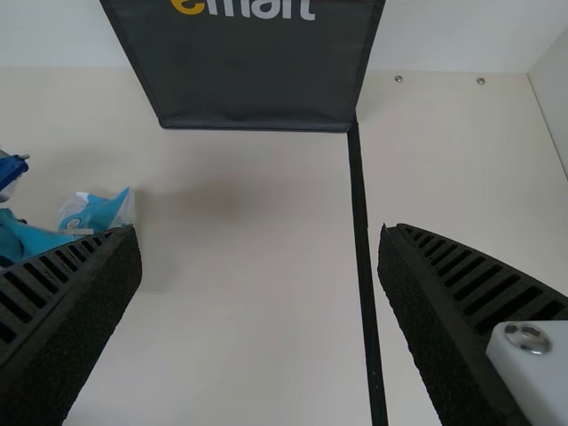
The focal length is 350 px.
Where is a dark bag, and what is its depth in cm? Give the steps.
Position in the image: (219, 64)
Edge pixels: (132, 66), (366, 66)
Size in the image = 366 - 132 = 234 px
Real size ~ 29.4 cm
Depth = focal length * real size / size in the image = 350 * 29.4 / 234 = 44.0 cm
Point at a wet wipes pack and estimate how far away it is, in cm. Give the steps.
Position in the image: (87, 213)
Edge pixels: (57, 215), (134, 208)
Size in the image = sqrt((134 - 57)**2 + (215 - 208)**2) = 77 px
Real size ~ 10.3 cm
Depth = focal length * real size / size in the image = 350 * 10.3 / 77 = 46.8 cm
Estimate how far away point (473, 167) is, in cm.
52.4
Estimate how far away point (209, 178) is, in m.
0.50
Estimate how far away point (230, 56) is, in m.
0.42
